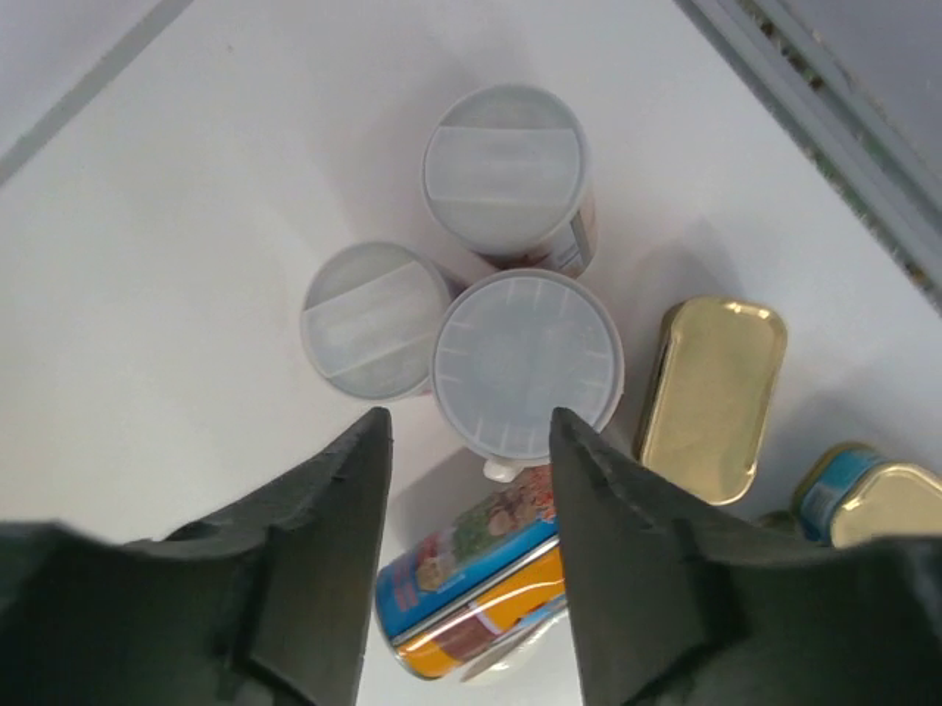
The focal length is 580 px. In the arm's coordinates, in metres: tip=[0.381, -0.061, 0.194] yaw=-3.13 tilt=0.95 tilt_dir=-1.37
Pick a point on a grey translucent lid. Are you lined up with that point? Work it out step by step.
Grey translucent lid: pixel (527, 346)
Spot straight below the gripper: (504, 406)
Offset right in the image ≈ 0.008 m
Offset up in the image ≈ 0.020 m
Image right, in the arm's axes = (cos(yaw), sin(yaw)) = (cos(-3.13), sin(-3.13)) = (-1.000, -0.012)
Image up, in the arm's axes = (-sin(yaw), cos(yaw)) = (0.012, -1.000)
Move = offset right · image right + offset up · image up = 0.008 · (-1.000, -0.012) + 0.020 · (0.012, -1.000) = (-0.008, -0.020) m
Target = tip + move = (0.381, -0.061) + (-0.008, -0.020) = (0.373, -0.081) m
Distance to move = √((-0.008)² + (-0.020)²) = 0.022 m
Lined up (within 0.02 m)? 0.022 ≥ 0.02, so no
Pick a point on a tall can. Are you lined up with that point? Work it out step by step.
Tall can: pixel (505, 168)
Spot straight below the gripper: (504, 406)
Offset right in the image ≈ -0.003 m
Offset up in the image ≈ 0.089 m
Image right, in the arm's axes = (cos(yaw), sin(yaw)) = (cos(-3.13), sin(-3.13)) = (-1.000, -0.012)
Image up, in the arm's axes = (-sin(yaw), cos(yaw)) = (0.012, -1.000)
Move = offset right · image right + offset up · image up = -0.003 · (-1.000, -0.012) + 0.089 · (0.012, -1.000) = (0.004, -0.089) m
Target = tip + move = (0.381, -0.061) + (0.004, -0.089) = (0.385, -0.150) m
Distance to move = √(0.004² + (-0.089)²) = 0.089 m
Lined up (within 0.02 m)? 0.089 ≥ 0.02, so no
